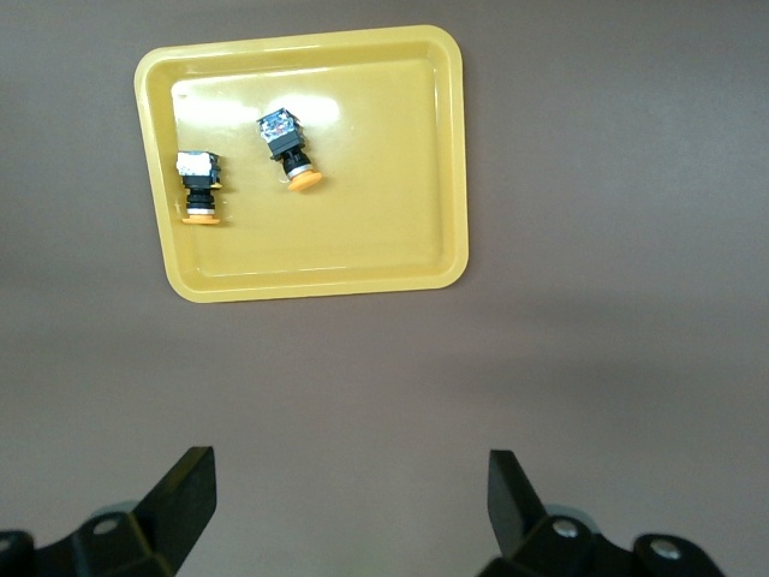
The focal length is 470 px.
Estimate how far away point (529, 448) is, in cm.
57.7
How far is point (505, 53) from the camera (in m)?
0.483
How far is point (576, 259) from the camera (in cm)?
52.6
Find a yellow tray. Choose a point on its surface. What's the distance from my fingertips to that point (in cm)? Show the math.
Where the fingertips would meet: at (356, 459), depth ≈ 16.4 cm
Yellow tray: at (362, 203), depth ≈ 52.2 cm
Ahead = object depth − fingertip depth = 52.2 − 16.4 = 35.8 cm
Right of the fingertips ≈ -1.8 cm
Down from the fingertips ≈ -15.7 cm
Total distance = √(ahead² + right² + down²) = √(35.8² + (-1.8)² + (-15.7)²) = 39.1 cm
